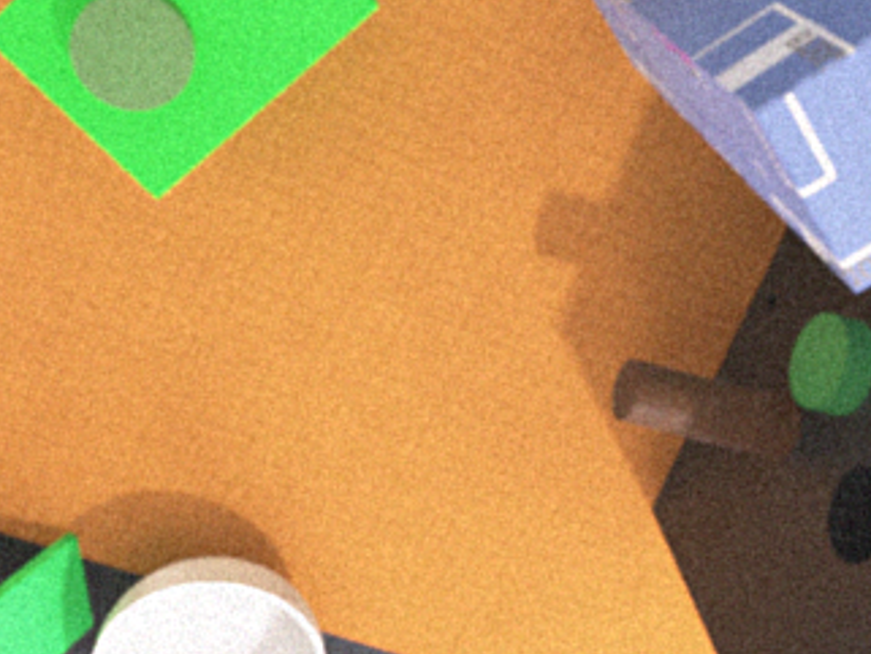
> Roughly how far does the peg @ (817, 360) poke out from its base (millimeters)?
12 millimetres
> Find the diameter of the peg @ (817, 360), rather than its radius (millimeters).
34 millimetres
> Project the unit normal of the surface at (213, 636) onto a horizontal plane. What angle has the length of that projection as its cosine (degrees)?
89°
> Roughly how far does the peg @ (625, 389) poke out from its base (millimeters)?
65 millimetres
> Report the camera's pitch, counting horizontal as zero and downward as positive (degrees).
62°
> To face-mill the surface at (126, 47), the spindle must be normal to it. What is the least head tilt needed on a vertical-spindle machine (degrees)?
0°
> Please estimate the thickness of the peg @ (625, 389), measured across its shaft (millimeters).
23 millimetres
